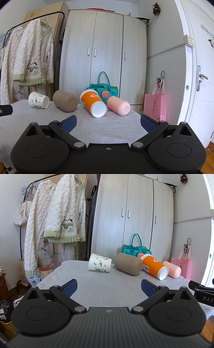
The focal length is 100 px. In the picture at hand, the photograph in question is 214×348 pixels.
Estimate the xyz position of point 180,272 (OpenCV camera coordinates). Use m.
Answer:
(0.336, 0.069, 0.373)

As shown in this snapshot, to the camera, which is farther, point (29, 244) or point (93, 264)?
point (29, 244)

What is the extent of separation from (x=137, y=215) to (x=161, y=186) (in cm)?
64.7

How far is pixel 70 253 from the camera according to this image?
1045mm

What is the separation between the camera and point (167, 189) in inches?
38.46

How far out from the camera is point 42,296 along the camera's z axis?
2.64 inches

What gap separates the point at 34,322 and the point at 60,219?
2.255ft

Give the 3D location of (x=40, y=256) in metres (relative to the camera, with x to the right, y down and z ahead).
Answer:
(-0.943, -0.011, 1.154)

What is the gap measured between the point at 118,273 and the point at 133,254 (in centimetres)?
56.5

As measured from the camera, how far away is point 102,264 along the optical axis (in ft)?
1.178

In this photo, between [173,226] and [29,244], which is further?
[173,226]

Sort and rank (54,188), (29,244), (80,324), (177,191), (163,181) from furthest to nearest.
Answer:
(163,181) > (177,191) > (54,188) > (29,244) > (80,324)

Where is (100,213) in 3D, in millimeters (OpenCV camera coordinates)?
(-85, -468, 998)

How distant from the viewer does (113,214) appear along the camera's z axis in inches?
39.87

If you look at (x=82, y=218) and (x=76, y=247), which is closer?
(x=82, y=218)

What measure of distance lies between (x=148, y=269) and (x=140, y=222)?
81.8 centimetres

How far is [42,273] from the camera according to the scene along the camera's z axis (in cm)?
81.6

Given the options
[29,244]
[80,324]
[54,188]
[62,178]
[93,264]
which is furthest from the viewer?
[54,188]

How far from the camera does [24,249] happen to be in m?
0.610

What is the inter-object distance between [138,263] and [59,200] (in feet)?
2.125

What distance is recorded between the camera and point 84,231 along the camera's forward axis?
977 millimetres

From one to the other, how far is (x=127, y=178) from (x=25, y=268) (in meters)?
1.439

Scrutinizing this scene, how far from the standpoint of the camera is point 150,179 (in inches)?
36.62
